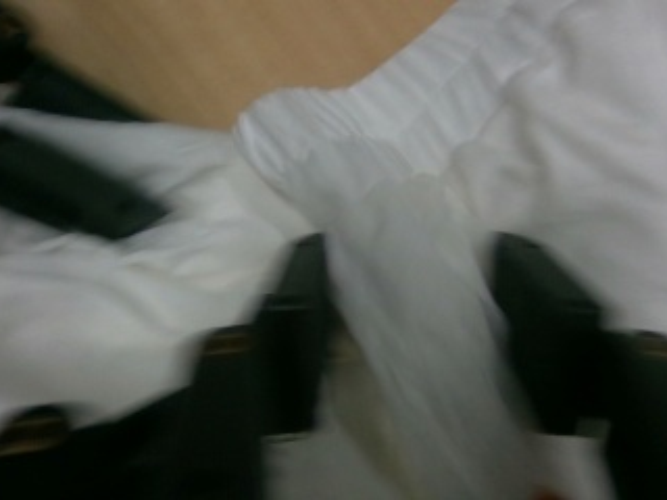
[request] Say the depth of the white garment @ 417,303. No need to be exact.
[reply] 12 cm
[request] I'd like the distance from the camera to the spot at pixel 226,384. No need to be exact.
[reply] 6 cm
[request] Is it the case that the spot at pixel 307,103 is closer to the camera than the spot at pixel 155,332? Yes or no?
[reply] no
